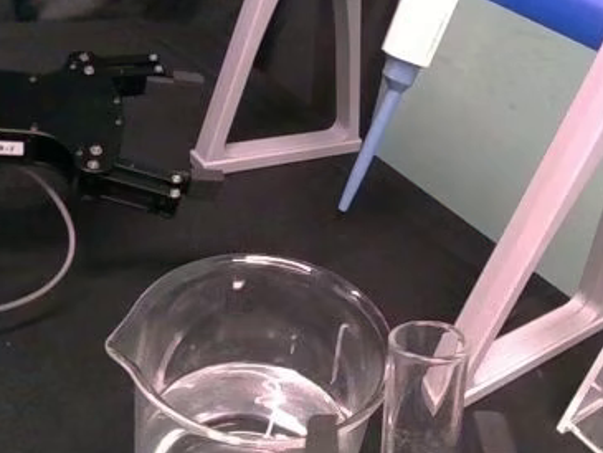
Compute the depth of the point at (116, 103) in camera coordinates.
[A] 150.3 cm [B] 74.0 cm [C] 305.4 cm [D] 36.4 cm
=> [D]
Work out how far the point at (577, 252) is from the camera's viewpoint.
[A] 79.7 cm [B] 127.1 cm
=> [A]
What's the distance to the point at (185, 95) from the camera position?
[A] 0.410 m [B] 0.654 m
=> [B]
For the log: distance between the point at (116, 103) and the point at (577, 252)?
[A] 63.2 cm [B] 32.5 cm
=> [A]
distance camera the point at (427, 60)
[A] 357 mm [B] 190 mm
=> [A]
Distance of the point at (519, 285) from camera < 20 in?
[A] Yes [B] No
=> [A]
